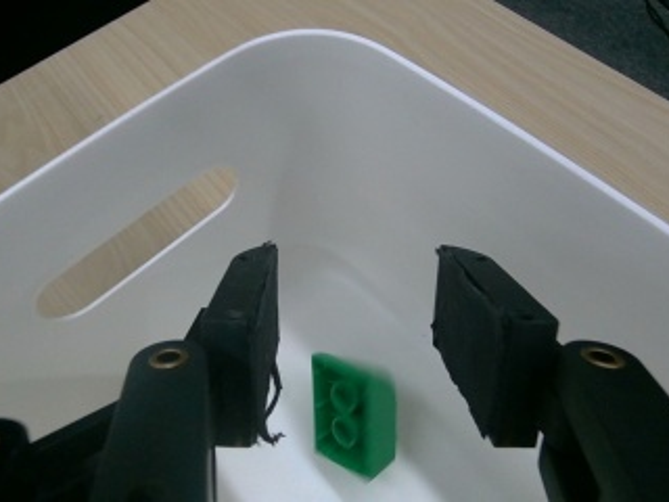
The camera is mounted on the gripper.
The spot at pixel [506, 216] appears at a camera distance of 0.143 meters.
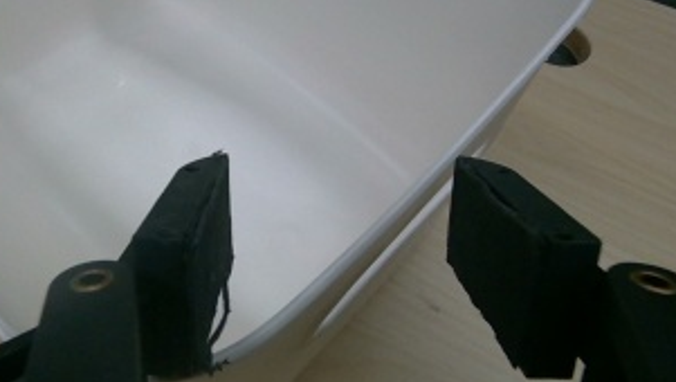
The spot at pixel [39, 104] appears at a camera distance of 0.267 meters.
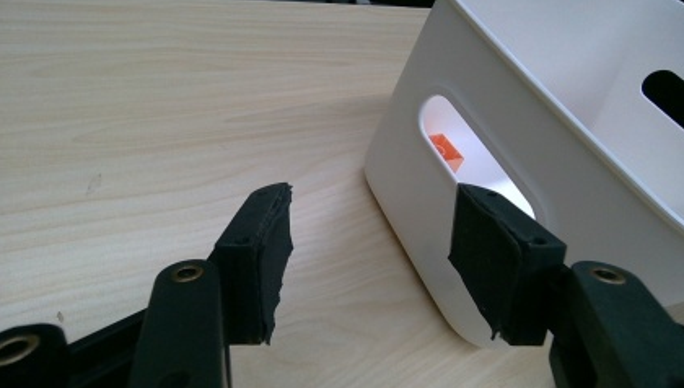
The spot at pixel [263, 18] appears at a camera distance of 0.370 meters.
